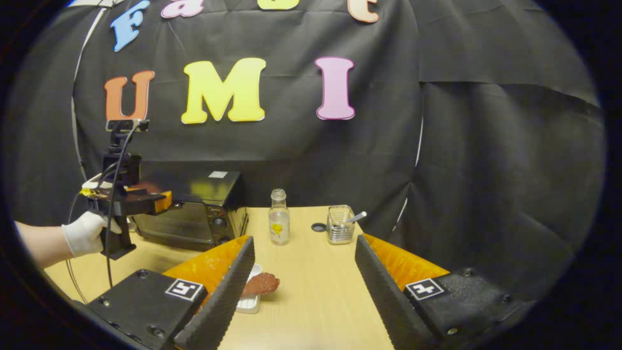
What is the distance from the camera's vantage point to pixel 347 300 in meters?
0.375

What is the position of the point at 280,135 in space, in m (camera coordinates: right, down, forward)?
(-0.120, -0.179, 0.786)

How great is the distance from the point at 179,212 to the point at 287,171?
1.622ft

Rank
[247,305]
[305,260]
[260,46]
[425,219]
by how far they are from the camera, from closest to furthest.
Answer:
1. [247,305]
2. [305,260]
3. [260,46]
4. [425,219]

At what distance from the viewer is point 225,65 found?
0.654 meters

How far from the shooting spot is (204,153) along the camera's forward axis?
753 mm

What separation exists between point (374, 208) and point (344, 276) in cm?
59.8

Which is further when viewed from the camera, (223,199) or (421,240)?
(421,240)

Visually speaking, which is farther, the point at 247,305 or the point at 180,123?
the point at 180,123

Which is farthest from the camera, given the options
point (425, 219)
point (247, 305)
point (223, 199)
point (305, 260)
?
point (425, 219)

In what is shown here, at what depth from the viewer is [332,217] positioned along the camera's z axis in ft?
2.056

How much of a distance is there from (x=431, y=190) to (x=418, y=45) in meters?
0.839

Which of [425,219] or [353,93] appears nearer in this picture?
[353,93]

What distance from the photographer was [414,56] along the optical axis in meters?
0.745

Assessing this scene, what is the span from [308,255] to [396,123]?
2.435ft

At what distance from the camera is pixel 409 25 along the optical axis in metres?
0.671

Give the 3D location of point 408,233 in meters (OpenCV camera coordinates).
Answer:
(0.555, 0.386, 1.013)

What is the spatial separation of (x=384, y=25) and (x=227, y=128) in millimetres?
934

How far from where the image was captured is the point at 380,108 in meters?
0.822

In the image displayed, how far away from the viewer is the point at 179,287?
6.2 centimetres

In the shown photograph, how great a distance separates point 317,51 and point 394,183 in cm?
79.5

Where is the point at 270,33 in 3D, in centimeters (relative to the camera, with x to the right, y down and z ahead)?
(-16.2, -67.3, 63.6)

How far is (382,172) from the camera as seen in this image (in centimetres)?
92.8
